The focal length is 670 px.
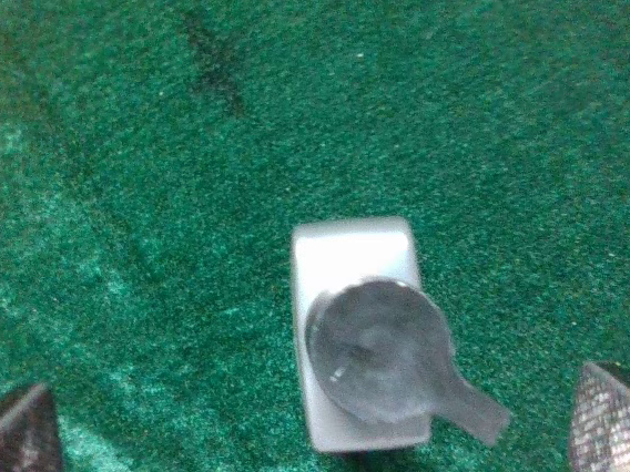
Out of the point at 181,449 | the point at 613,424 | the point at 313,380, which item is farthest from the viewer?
the point at 181,449

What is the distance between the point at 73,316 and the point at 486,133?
0.614 ft

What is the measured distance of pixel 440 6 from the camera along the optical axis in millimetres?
287

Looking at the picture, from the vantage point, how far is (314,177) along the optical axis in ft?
0.93

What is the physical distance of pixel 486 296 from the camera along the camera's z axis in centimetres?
28.2

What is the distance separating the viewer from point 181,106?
11.12 inches

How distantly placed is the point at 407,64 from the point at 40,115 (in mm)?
154

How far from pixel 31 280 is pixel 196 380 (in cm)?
7.9

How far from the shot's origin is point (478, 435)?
145 mm

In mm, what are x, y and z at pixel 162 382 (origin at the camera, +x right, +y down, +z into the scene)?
(-63, 60, 278)

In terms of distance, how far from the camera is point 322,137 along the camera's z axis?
283 mm

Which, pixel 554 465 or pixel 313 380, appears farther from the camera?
pixel 554 465

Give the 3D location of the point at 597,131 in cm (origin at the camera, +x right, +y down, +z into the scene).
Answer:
(11.8, -4.4, 28.6)

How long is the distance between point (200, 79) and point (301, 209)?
6.9 cm

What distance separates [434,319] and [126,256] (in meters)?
0.17

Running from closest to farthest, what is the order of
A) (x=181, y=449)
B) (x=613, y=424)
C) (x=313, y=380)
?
(x=613, y=424) → (x=313, y=380) → (x=181, y=449)

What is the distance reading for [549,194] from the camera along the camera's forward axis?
0.28m

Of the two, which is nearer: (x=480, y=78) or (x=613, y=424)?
(x=613, y=424)

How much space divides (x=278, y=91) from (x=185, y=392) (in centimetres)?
13.1

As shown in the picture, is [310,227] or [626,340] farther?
[626,340]

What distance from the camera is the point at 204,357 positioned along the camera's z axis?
0.913 ft

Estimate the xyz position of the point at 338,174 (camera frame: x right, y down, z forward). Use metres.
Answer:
(0.010, -0.026, 0.283)

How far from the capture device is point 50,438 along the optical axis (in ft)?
0.34
